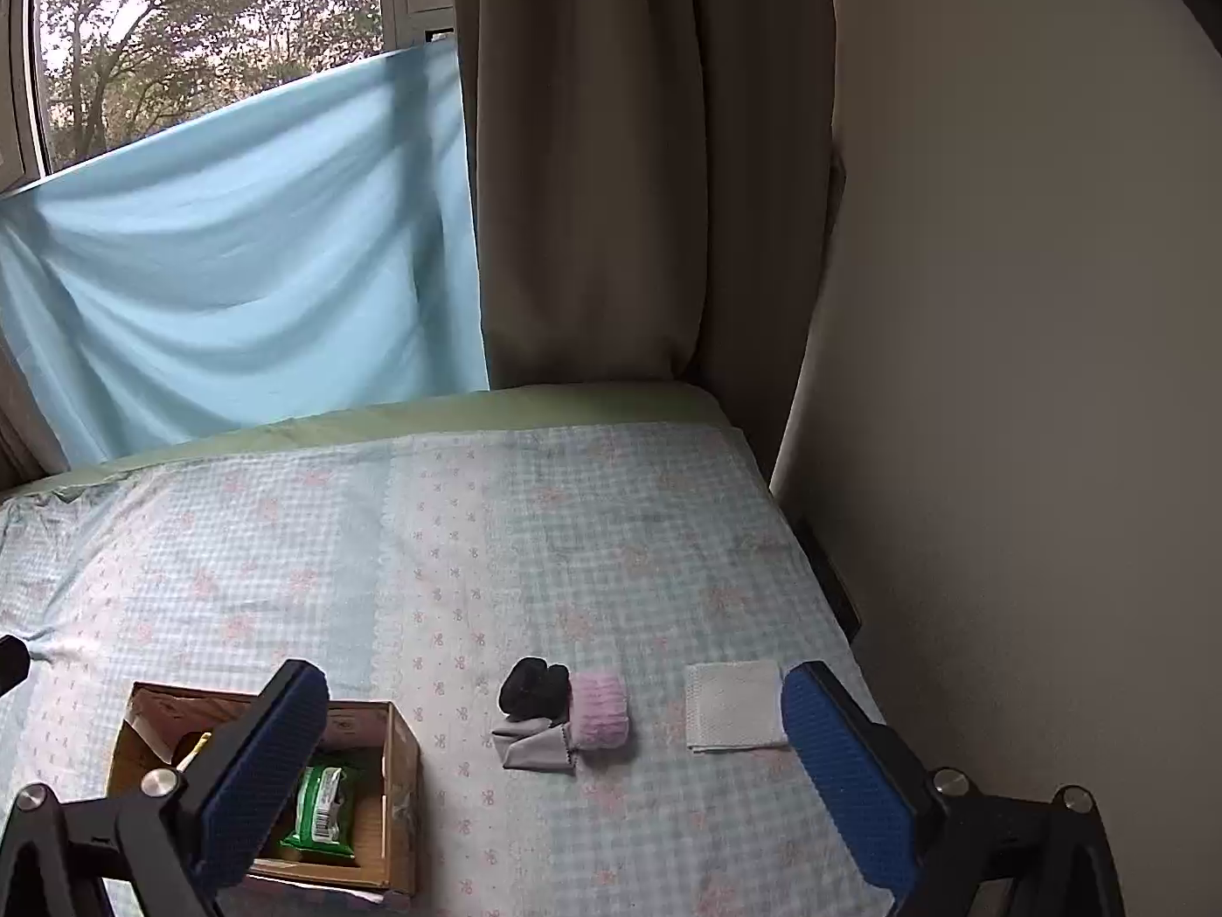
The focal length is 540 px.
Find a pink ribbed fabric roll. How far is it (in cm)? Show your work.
Location: (600, 717)
Opposite edges: (570, 714), (628, 708)
Span in pixels = √((628 - 570)² + (714 - 708)²) = 58 px
True span ≈ 5.5 cm
Distance from the camera = focal length · true span / span in pixels = 540 · 5.5 / 58 = 51.2 cm
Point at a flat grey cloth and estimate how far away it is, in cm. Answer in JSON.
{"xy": [534, 752], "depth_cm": 48.6}
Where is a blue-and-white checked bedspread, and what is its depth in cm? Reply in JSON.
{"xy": [551, 529], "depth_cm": 69.5}
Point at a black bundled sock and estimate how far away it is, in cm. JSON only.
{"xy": [534, 686], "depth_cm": 51.4}
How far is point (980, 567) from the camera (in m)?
0.489
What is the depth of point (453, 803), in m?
0.460
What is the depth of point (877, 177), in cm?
53.4
